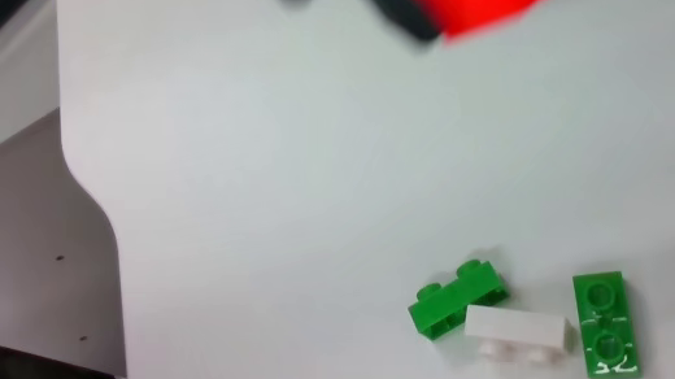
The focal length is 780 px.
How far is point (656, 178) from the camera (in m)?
0.26
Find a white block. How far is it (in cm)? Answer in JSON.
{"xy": [538, 338], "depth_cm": 24.2}
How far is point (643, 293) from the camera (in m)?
0.25
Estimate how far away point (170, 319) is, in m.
0.30
